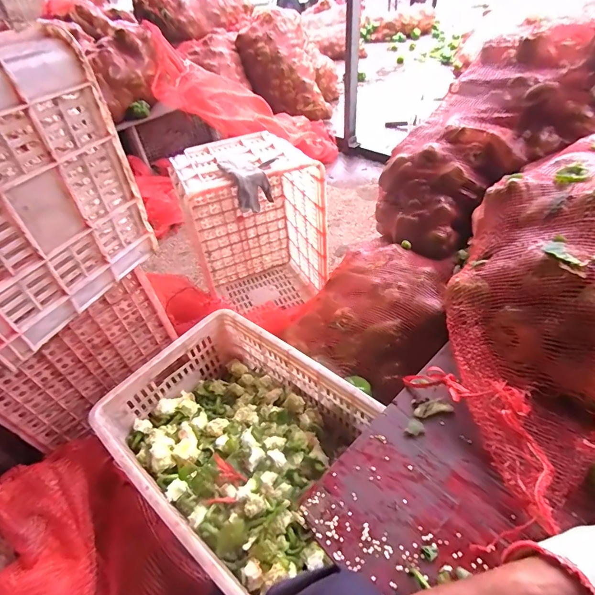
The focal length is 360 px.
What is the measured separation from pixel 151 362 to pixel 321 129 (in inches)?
67.70

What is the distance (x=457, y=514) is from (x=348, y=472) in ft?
0.468

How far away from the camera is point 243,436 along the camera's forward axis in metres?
0.691

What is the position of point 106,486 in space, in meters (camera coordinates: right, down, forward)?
(-0.352, 0.348, 0.662)

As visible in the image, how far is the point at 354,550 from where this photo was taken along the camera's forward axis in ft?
1.452

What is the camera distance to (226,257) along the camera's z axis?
4.059ft

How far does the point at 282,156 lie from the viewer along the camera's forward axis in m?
0.907

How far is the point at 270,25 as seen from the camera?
1.938m

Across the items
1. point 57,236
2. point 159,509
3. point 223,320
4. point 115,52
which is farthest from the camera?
point 115,52

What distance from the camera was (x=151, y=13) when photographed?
2038mm

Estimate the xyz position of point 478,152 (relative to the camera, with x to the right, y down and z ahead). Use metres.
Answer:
(0.412, -0.330, 0.817)

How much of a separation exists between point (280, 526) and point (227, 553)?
9.8 centimetres

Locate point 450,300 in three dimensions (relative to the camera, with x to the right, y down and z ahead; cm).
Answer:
(25.8, 0.5, 60.5)

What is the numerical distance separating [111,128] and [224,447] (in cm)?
57.3

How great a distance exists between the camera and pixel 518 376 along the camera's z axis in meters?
0.514

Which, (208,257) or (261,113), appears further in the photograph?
(261,113)

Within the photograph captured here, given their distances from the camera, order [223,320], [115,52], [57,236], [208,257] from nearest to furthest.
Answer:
[57,236]
[223,320]
[208,257]
[115,52]

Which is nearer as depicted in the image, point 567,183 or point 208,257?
point 567,183

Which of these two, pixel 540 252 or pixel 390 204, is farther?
pixel 390 204

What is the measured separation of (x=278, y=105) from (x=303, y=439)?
207.3 cm

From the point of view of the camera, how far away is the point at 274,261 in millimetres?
1326

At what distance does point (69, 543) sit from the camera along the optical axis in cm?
58.4

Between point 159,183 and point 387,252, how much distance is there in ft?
4.342
